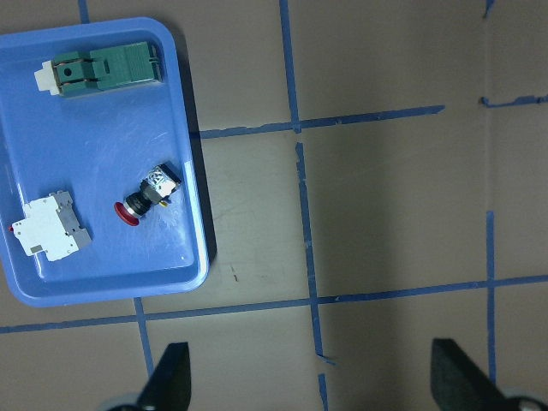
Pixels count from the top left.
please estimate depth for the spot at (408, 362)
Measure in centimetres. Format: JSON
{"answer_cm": 55.4}

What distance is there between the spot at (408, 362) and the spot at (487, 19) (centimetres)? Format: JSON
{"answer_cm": 45.3}

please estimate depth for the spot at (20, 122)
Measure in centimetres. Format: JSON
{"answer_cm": 49.2}

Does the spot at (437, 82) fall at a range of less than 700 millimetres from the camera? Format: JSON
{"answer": true}

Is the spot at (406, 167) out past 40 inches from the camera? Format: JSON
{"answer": false}

